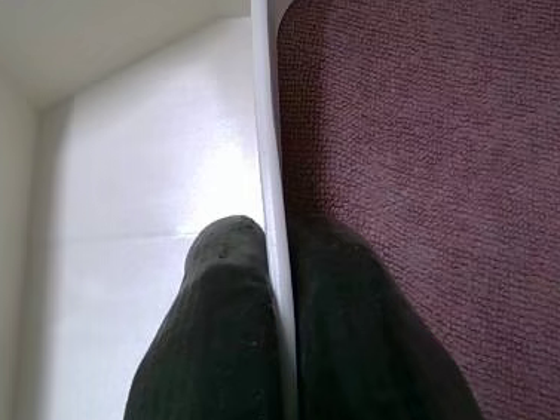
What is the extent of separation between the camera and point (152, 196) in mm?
139

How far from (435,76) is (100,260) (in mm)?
90

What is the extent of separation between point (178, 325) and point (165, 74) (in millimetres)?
97

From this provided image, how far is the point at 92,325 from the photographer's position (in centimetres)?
13.1

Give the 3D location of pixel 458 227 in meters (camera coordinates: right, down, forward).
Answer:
(0.037, 0.004, 0.132)

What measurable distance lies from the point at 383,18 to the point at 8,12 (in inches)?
3.54

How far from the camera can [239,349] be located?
2.47 inches

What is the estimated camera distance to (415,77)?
0.481ft

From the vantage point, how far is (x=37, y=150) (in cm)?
15.2

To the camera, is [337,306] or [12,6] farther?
[12,6]

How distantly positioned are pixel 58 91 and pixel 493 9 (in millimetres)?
110

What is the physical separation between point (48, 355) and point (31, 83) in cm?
6.7

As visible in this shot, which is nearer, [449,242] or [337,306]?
[337,306]

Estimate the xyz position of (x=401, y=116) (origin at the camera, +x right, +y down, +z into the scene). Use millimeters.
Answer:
(28, -22, 144)

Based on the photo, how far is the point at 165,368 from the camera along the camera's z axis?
6.3 centimetres

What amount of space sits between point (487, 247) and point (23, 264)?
0.105m

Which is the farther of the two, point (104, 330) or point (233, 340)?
point (104, 330)

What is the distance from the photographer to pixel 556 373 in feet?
0.385

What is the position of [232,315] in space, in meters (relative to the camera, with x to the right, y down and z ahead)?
(-0.005, 0.012, 0.066)

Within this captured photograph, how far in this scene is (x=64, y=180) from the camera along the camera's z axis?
0.480ft

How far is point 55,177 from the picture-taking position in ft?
0.484
